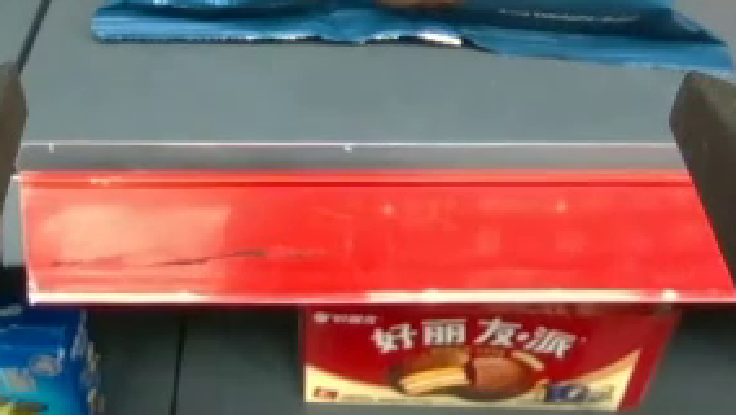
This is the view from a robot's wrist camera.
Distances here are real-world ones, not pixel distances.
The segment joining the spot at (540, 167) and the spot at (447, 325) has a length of 353 mm.
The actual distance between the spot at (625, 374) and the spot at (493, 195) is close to 441 mm.
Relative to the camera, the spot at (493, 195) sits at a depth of 253 mm.
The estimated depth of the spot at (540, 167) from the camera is 261 mm.
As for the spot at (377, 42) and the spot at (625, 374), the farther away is the spot at (625, 374).
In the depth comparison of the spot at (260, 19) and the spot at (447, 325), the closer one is the spot at (260, 19).
